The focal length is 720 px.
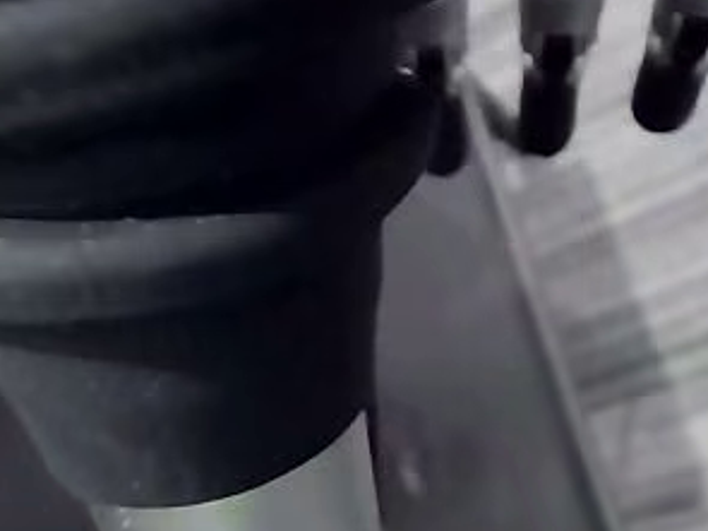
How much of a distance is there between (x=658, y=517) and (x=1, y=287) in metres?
0.629

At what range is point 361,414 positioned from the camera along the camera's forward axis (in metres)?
0.085

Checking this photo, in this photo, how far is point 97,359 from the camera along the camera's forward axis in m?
0.069

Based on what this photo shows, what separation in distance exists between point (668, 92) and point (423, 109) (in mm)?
118

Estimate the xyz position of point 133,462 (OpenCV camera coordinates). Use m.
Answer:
(-0.020, 0.019, 0.076)

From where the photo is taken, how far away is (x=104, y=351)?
0.069 meters

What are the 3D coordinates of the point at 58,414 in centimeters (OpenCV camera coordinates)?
(-2.6, 1.4, 7.4)

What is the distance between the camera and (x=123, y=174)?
5.9 cm

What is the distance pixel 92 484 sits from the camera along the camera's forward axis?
7.9 cm

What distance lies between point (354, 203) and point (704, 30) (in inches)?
4.12

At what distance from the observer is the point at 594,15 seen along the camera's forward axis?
13.5 cm

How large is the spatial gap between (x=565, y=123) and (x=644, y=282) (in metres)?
0.478

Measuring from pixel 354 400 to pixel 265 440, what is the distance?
0.011 metres

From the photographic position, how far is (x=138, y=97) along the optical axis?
0.175 ft

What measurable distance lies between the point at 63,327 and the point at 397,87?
3.5cm

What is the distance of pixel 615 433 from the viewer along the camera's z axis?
2.013 feet

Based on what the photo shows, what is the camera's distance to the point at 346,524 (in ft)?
0.286

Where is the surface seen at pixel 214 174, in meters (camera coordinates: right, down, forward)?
(-0.011, -0.007, 0.060)
